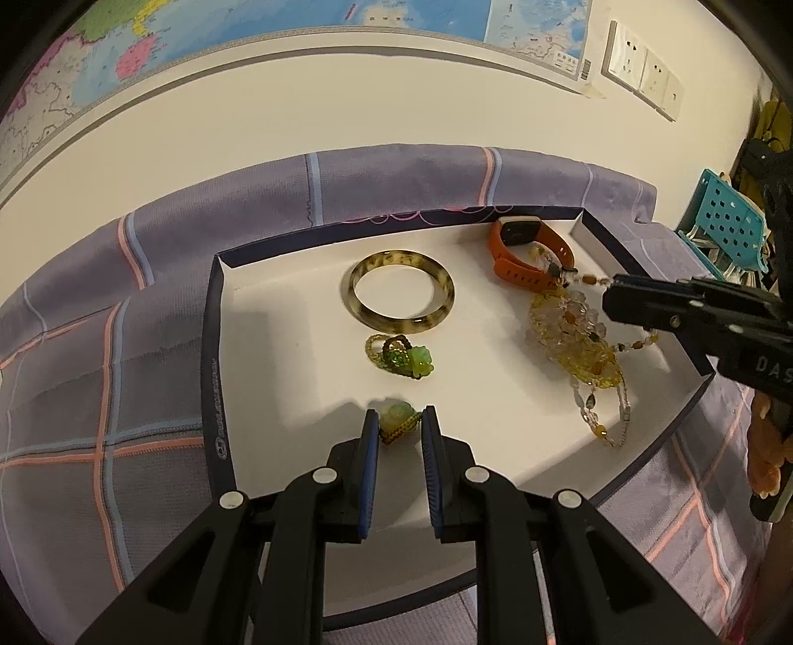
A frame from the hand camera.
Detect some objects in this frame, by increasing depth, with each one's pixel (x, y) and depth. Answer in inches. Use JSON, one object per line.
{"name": "beaded necklace", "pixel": [570, 332], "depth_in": 6.2}
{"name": "orange fitness band", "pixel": [507, 231], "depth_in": 8.0}

